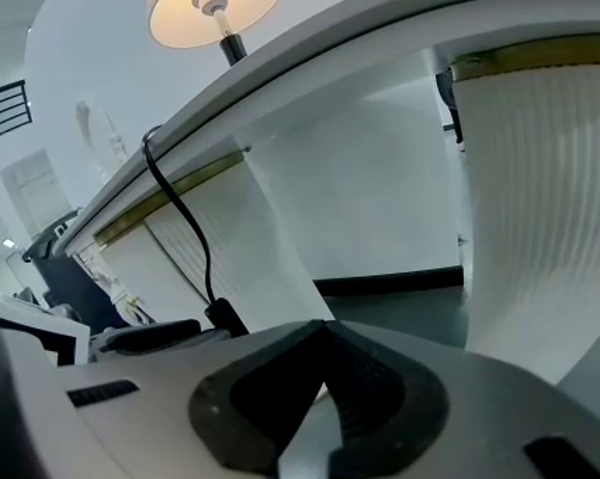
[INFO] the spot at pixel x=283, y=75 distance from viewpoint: 95mm
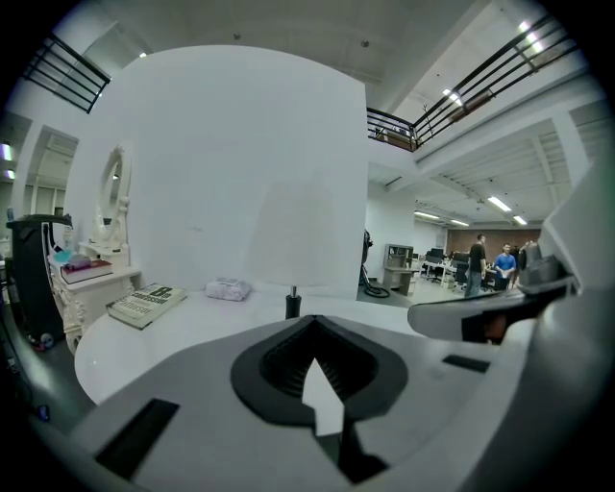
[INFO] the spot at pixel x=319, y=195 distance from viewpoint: 242mm
